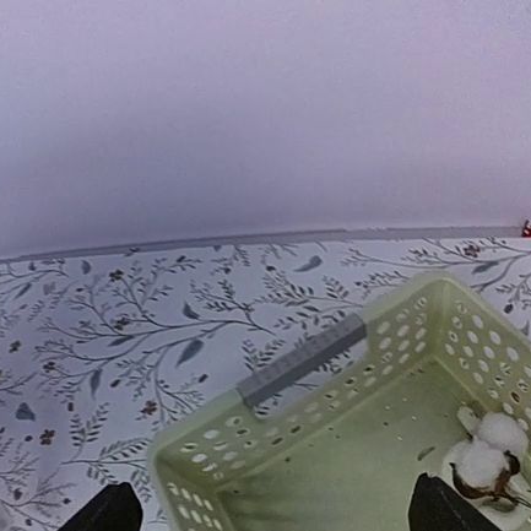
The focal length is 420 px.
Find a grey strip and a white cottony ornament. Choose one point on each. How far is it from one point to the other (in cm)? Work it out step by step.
Grey strip: at (302, 358), depth ≈ 22.8 cm
White cottony ornament: at (486, 458), depth ≈ 20.2 cm
Difference across the image ≈ 11.9 cm
Depth difference = 22.8 - 20.2 = 2.6 cm
Total distance = sqrt(difference across the image^2 + depth difference^2) = sqrt(11.9^2 + 2.6^2) = 12.2 cm
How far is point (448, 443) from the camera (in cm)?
24.9
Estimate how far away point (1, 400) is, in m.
0.37
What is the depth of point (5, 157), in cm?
42.3
